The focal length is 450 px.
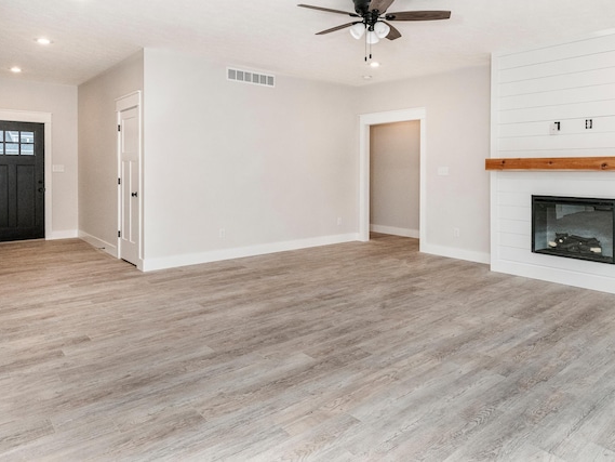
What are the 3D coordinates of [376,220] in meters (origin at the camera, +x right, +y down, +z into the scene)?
(1.41, -0.22, 9.23)

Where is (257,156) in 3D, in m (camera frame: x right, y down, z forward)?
(-0.71, -1.08, 6.58)

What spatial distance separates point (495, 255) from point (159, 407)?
4.44 meters

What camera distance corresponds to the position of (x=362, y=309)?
4069 mm

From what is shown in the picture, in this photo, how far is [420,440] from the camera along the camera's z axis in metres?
2.07

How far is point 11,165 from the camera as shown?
771 cm

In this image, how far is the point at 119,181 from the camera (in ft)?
20.6

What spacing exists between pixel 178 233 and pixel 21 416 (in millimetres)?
3688

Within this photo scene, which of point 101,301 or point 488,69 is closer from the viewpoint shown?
point 101,301

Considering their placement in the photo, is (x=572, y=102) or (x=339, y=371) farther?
(x=572, y=102)

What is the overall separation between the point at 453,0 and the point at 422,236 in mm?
3726

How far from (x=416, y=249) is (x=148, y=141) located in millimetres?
4222

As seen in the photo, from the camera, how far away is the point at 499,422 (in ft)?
7.25

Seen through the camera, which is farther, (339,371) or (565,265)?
(565,265)

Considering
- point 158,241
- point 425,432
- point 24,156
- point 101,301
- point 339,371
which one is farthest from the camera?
point 24,156

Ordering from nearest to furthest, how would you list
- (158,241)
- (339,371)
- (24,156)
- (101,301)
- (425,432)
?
(425,432) → (339,371) → (101,301) → (158,241) → (24,156)

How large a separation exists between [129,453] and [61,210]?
728cm

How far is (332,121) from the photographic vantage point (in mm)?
7522

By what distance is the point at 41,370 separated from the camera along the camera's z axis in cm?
287

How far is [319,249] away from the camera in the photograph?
717 cm

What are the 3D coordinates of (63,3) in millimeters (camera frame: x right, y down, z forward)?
(-2117, -1970, 4011)

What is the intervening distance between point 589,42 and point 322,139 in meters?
3.89

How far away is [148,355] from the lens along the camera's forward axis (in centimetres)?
310
